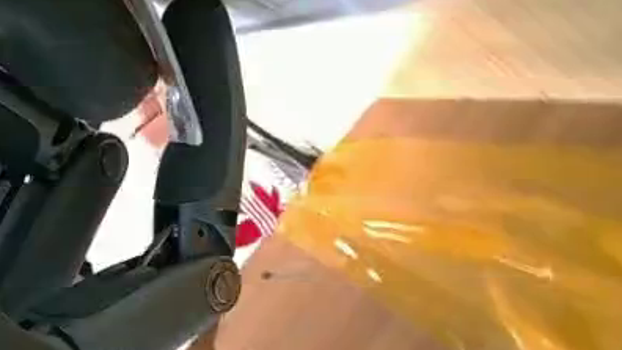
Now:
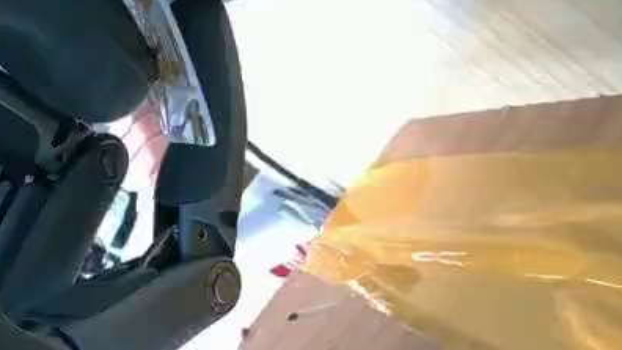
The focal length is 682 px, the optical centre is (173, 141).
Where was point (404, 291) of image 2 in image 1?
[363, 259]
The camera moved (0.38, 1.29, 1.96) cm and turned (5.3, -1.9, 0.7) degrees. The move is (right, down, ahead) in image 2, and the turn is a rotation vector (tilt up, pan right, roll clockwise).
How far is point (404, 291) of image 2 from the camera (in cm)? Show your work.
Match in image 1: (363, 259)
Lens distortion: small
Without the rotation = (363, 259) rotated by (-5.3, 1.9, -0.7) degrees = (394, 324)
Parallax in y = 324 − 291 = 33 px
Pixels from centre = 324 − 141 = 183 px
Depth = (focal length × move down − pixels from centre × move ahead) / parallax = (682 × 1.29 − 183 × 1.96) / 33 = (879.78 − 358.68) / 33 = 521.1 / 33 = 15.8 cm
